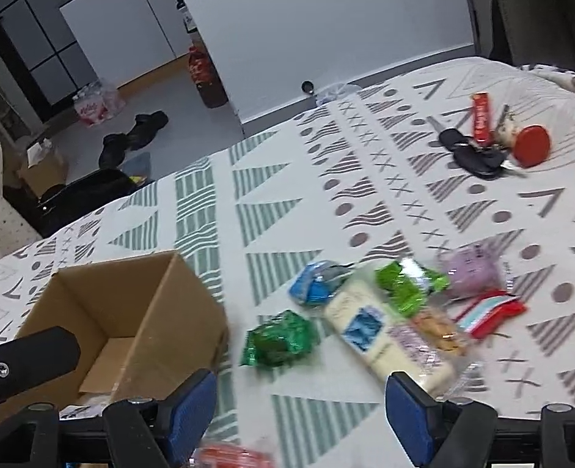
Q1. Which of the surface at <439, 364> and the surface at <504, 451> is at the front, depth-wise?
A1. the surface at <504, 451>

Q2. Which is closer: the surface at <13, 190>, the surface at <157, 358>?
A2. the surface at <157, 358>

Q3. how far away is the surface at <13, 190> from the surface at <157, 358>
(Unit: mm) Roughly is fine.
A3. 1492 mm

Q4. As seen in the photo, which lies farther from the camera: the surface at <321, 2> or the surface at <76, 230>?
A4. the surface at <321, 2>

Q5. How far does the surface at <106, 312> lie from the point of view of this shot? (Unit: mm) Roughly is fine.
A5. 413 mm

